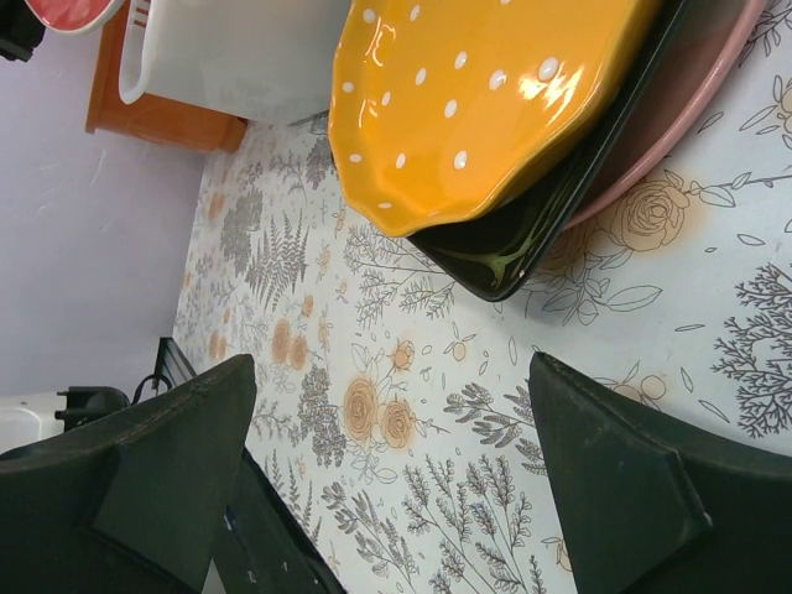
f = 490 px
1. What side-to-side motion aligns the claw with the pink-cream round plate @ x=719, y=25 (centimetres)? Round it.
10 cm to the right.
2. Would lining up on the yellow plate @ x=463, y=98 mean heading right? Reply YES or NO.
YES
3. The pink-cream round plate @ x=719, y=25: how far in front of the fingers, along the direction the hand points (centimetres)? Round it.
Close to 9 cm.
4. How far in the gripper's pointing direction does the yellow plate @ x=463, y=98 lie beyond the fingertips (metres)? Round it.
Estimated 0.12 m.
